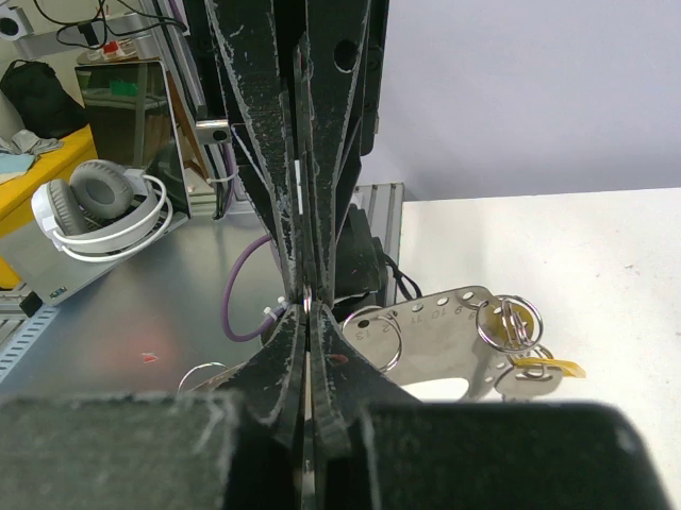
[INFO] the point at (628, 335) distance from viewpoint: 17.7 inches.
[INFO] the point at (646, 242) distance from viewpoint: 21.6 inches.
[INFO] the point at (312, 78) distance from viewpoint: 5.5 inches.
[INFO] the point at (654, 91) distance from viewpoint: 23.8 inches.
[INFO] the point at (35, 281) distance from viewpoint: 25.5 inches.
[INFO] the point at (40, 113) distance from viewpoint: 92.8 inches.
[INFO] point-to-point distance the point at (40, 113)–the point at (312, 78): 111.2 inches.
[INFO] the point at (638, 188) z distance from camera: 27.1 inches.
